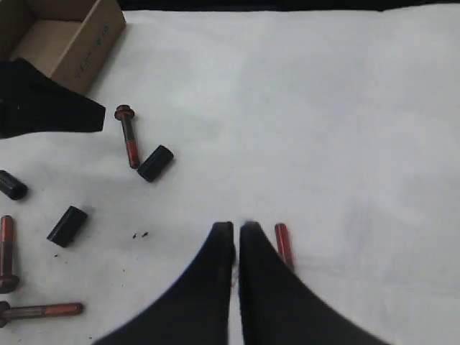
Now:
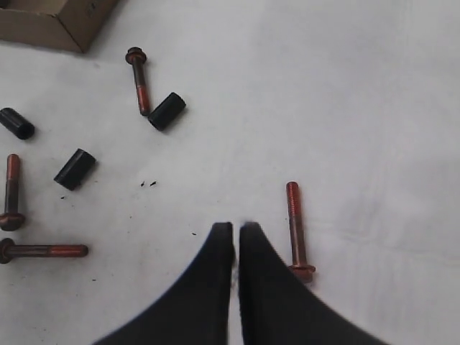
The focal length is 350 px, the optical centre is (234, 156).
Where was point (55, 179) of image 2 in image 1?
[48, 237]
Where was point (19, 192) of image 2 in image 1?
[13, 253]
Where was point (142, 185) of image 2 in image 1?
[134, 236]
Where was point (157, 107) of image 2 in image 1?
[146, 160]
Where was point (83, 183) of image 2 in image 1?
[75, 240]
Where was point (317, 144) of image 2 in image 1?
[300, 184]
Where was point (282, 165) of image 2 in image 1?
[268, 207]
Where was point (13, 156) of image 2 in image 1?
[6, 217]
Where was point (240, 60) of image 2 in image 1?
[222, 110]
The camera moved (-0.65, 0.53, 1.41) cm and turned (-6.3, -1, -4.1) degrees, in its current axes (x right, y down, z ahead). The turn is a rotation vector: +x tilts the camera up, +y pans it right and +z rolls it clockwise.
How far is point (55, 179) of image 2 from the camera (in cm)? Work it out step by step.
In image 1: (48, 237)
Lens distortion: small
Corrected for the turn = (48, 237) rotated by (6.3, 1, 4.1) degrees = (55, 184)
Disparity in y = 184 − 179 = 5 px, too small to triangulate
Estimated depth ≈ 29.5 cm
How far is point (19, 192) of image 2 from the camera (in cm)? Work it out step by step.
In image 1: (13, 253)
Lens distortion: small
Corrected for the turn = (13, 253) rotated by (6.3, 1, 4.1) degrees = (21, 197)
Disparity in y = 197 − 192 = 5 px, too small to triangulate
Estimated depth ≈ 31.0 cm
